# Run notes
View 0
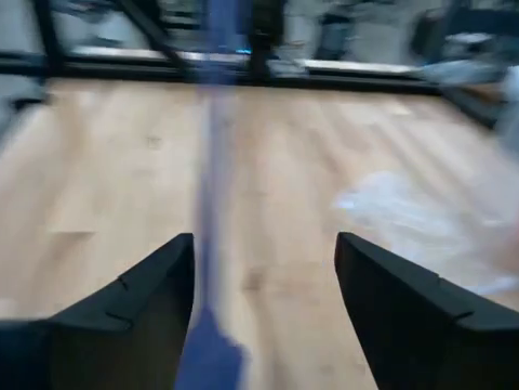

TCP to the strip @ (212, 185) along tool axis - 28.3 cm.
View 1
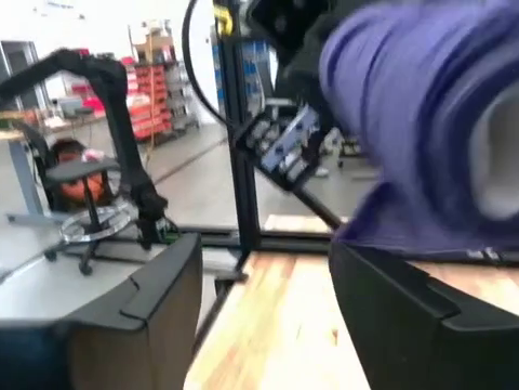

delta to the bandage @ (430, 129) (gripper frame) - 2.6 cm to the right; 4.4 cm up; 3.1 cm back.
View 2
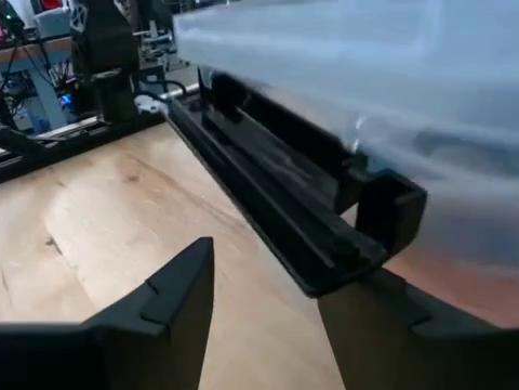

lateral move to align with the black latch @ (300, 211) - 0.6 cm to the right.
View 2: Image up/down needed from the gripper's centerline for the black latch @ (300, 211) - Up.
